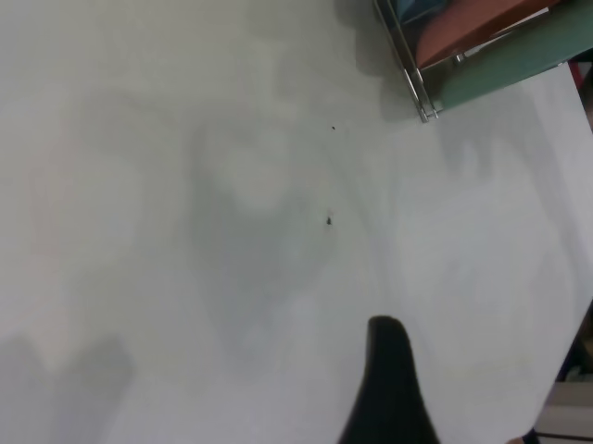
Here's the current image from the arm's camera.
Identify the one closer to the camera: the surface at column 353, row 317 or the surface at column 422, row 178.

surface at column 353, row 317

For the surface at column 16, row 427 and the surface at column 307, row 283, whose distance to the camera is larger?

surface at column 307, row 283

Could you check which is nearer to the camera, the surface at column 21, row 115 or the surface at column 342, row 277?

surface at column 21, row 115

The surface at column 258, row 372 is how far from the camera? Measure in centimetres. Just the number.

30.2

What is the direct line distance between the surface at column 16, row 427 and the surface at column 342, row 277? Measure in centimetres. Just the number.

19.8

